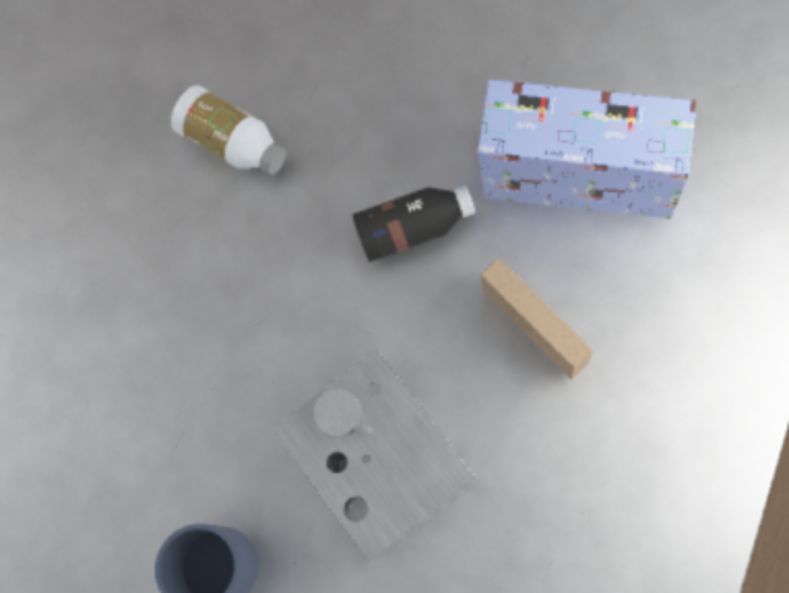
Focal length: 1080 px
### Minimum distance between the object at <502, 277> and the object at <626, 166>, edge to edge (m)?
0.08 metres

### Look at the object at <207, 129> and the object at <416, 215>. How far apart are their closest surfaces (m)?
0.10 metres

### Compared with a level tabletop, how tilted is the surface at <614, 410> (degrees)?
0°

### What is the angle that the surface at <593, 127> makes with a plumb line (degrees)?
90°

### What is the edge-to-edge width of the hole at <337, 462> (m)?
0.02 metres

